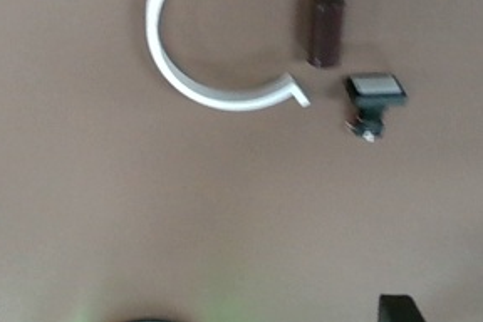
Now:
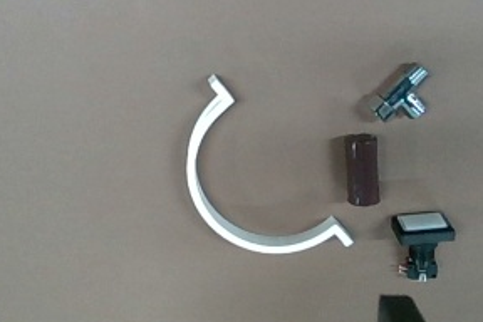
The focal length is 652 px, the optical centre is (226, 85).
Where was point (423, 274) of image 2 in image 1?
[368, 131]
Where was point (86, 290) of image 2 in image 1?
[34, 137]
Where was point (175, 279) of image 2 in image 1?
[127, 129]
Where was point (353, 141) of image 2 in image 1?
[320, 3]
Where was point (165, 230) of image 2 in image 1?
[119, 81]
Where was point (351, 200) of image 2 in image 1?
[310, 61]
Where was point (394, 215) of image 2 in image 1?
[350, 76]
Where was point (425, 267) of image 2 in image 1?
[370, 125]
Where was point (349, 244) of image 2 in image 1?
[306, 104]
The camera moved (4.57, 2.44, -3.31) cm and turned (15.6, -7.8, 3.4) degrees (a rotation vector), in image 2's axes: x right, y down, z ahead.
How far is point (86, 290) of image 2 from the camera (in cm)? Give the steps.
Match in image 1: (34, 137)
Lens distortion: small
Without the rotation = (34, 137) rotated by (-15.6, 7.8, -3.4) degrees = (128, 329)
Shift in x = 128 − 86 = 42 px
Pixels from centre = 128 − 226 = -98 px
Depth = (focal length × move right − pixels from centre × move ahead) ÷ shift = (652 × 4.57 − (-98) × (-3.31)) ÷ 42 = (2979.64 − 324.38) ÷ 42 = 2655.26 ÷ 42 = 63.2 cm
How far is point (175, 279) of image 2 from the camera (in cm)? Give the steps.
Match in image 1: (127, 129)
Lens distortion: small
Without the rotation = (127, 129) rotated by (-15.6, 7.8, -3.4) degrees = (222, 317)
Shift in x = 222 − 175 = 47 px
Pixels from centre = 222 − 226 = -4 px
Depth = (focal length × move right − pixels from centre × move ahead) ÷ shift = (652 × 4.57 − (-4) × (-3.31)) ÷ 47 = (2979.64 − 13.24) ÷ 47 = 2966.4 ÷ 47 = 63.1 cm
